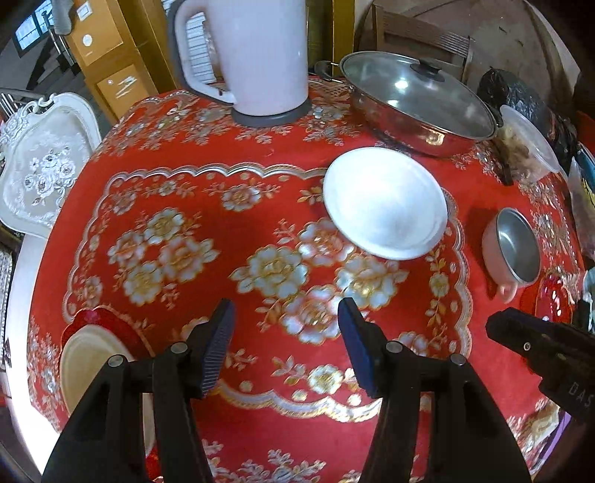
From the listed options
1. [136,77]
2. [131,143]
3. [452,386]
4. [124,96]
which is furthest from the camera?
[124,96]

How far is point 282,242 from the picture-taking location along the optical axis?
9.58 inches

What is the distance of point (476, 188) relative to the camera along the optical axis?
10.01 inches

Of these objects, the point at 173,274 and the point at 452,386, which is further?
the point at 173,274

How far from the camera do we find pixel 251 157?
0.299 metres

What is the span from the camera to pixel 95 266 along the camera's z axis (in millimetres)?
252

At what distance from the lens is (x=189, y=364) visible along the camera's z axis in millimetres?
70

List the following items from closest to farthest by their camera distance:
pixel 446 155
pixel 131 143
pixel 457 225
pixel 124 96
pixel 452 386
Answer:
1. pixel 452 386
2. pixel 457 225
3. pixel 446 155
4. pixel 131 143
5. pixel 124 96

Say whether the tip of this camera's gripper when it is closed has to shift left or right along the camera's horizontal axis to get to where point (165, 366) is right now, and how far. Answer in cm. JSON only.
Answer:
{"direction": "left", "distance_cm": 4.2}

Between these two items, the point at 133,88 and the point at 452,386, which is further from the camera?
the point at 133,88

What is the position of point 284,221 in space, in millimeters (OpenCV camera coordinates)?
(-2, -25, 253)

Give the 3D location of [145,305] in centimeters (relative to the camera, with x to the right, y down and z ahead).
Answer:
(-16.4, 7.2, 22.5)

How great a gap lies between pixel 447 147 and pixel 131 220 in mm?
458

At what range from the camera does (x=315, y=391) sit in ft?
0.590

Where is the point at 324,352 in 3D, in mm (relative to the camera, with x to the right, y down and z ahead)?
(36, 101, 195)

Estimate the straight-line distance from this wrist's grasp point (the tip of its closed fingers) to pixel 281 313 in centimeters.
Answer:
8.9

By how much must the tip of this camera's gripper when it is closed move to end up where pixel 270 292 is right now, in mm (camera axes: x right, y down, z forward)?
(-16, 13, 92)

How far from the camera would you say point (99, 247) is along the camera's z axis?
26.5 centimetres

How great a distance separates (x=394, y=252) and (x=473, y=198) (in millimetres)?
207

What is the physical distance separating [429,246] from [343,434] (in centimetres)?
19.7

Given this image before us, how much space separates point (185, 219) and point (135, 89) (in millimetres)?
970

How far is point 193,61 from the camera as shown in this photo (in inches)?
27.11

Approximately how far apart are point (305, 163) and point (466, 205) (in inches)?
9.30

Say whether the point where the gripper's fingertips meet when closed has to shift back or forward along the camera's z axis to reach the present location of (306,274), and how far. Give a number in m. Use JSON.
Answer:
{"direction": "forward", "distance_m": 0.096}

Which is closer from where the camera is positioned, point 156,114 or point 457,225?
point 457,225

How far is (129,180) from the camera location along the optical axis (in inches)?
12.40

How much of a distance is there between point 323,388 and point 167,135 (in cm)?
45.4
